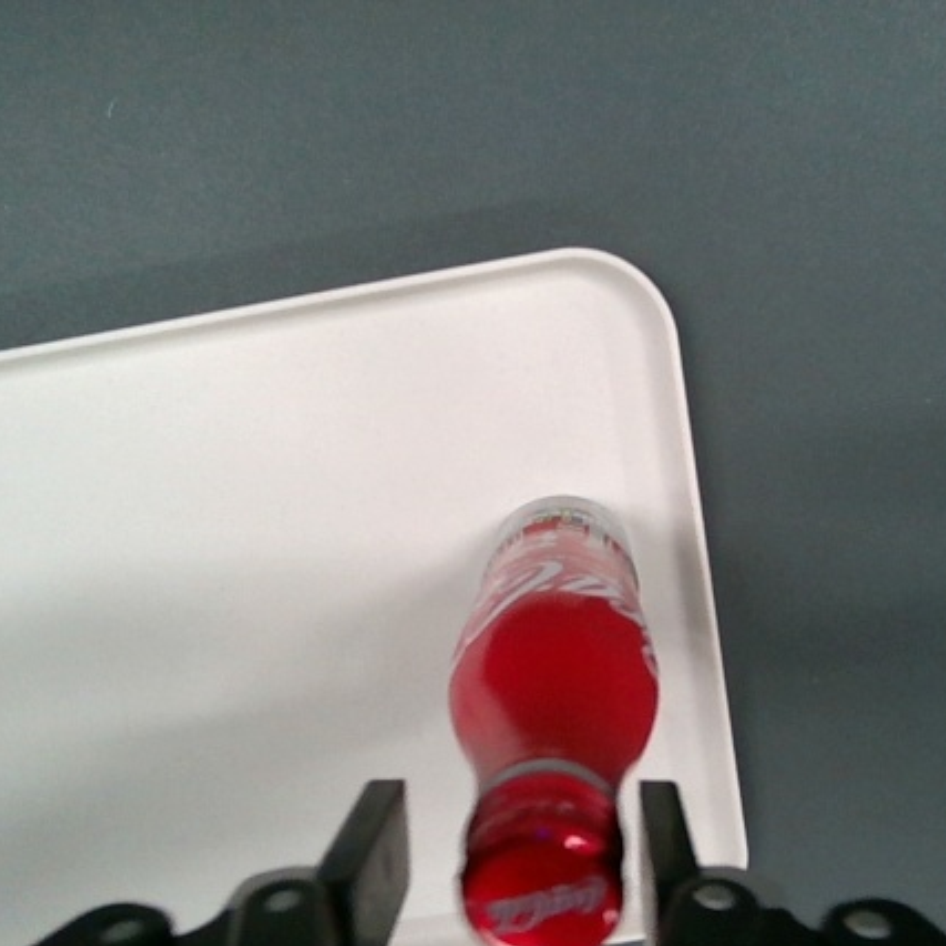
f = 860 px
Which way must you shift to be aligned with the tray near x=162, y=570: left or right? Easy: left.
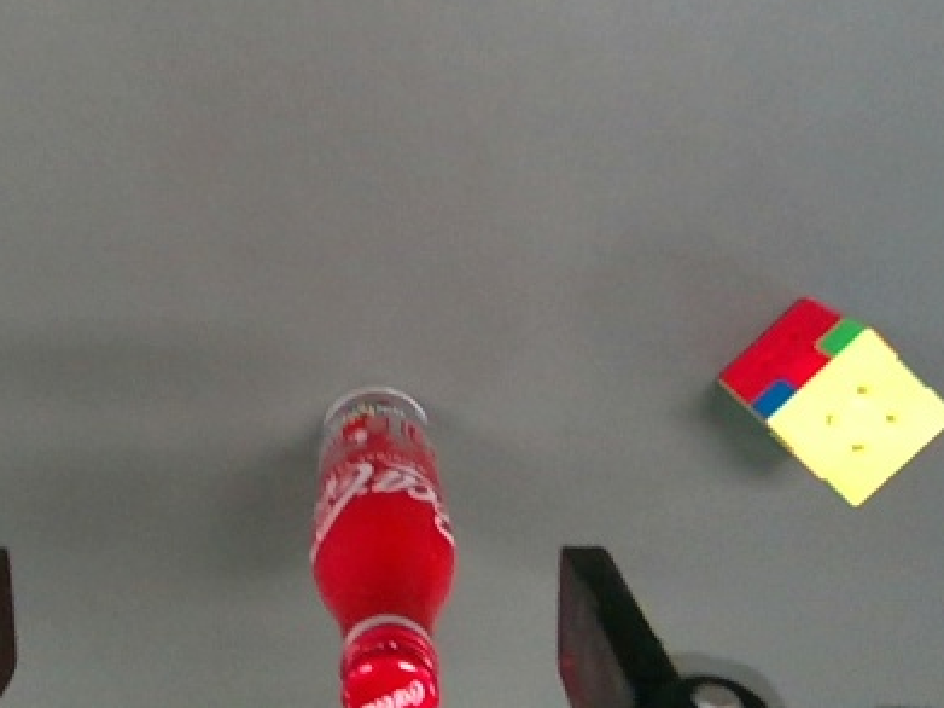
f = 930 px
Which way must you shift to be aligned with the bottle near x=385, y=556: left or right? Easy: right.
